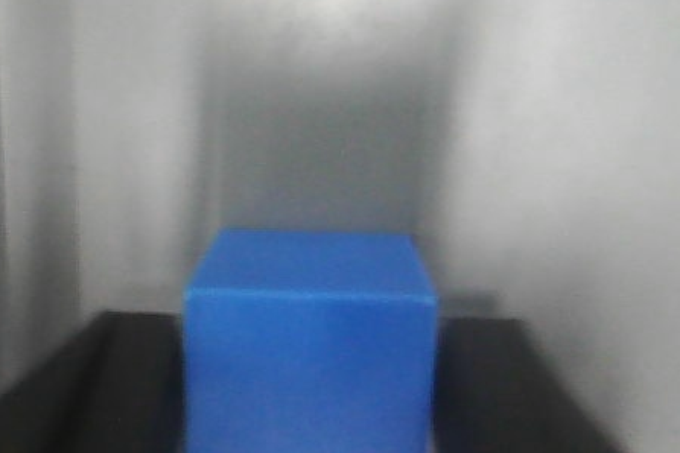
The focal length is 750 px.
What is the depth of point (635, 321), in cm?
13.5
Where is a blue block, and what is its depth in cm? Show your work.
Pixel: (311, 326)
Edge pixels: (186, 371), (432, 379)
Span in pixels = sqrt((432 - 186)^2 + (379 - 371)^2) = 246 px
Physical span: about 3.5 cm
Depth = focal length * physical span / span in pixels = 750 * 3.5 / 246 = 10.7 cm
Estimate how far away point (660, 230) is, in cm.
13.1
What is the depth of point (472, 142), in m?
0.128
